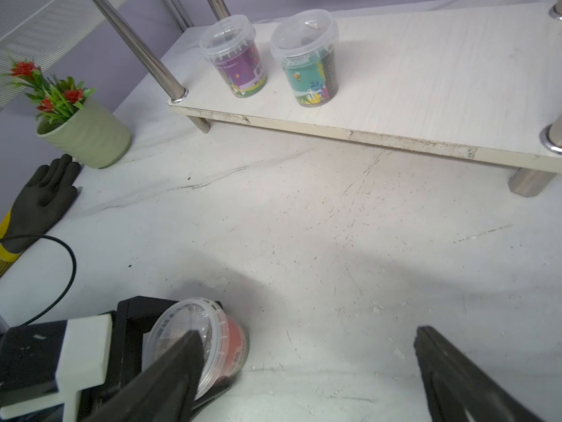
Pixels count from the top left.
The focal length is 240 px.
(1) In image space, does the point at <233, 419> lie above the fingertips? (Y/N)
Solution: N.
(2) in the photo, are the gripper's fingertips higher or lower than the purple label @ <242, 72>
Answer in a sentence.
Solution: In the photo, the gripper's fingertips appear lower than the purple label @ <242, 72>.
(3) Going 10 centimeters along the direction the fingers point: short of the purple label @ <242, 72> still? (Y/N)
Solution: Y
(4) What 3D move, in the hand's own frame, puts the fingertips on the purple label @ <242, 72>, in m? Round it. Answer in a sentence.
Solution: The hand-frame displacement from the fingertips to the purple label @ <242, 72> is 0.08 meters left, 0.09 meters up and 0.27 meters forward.
